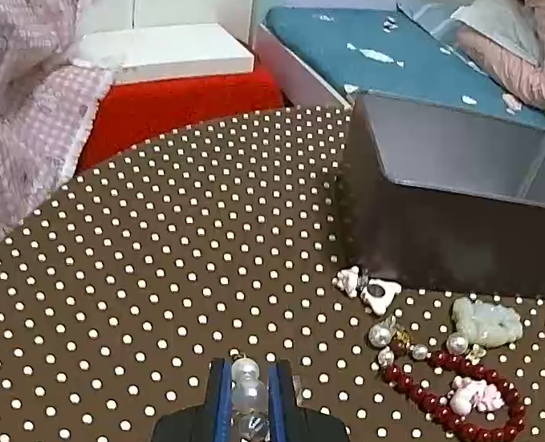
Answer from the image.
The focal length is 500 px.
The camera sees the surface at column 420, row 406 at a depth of 0.204 m.
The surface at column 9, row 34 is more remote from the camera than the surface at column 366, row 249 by 0.519 m.
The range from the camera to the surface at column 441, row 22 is 1.515 m.
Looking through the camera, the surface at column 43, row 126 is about 1.025 m away.
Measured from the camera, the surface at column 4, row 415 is 0.172 m away.
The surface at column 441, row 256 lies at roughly 0.246 m from the camera.
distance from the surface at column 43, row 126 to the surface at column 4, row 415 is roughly 0.992 m
